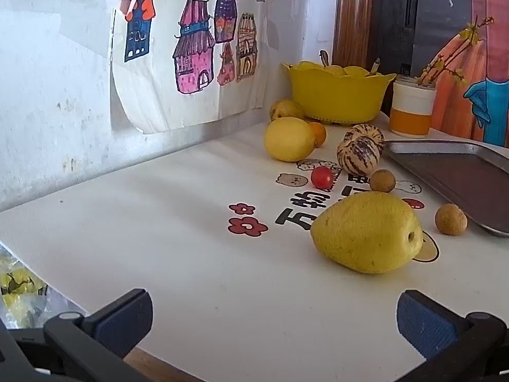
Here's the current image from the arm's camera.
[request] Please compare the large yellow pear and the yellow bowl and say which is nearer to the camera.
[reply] Measured from the camera, the closer of the large yellow pear and the yellow bowl is the large yellow pear.
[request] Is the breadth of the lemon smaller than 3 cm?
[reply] no
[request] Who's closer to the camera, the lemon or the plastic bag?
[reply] In the depth comparison of the lemon and the plastic bag, the closer one is the plastic bag.
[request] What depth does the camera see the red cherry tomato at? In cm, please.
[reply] In this image, the depth of the red cherry tomato is roughly 38.0 cm.
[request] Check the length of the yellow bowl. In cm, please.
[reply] At full length, the yellow bowl measures close to 16.7 cm.
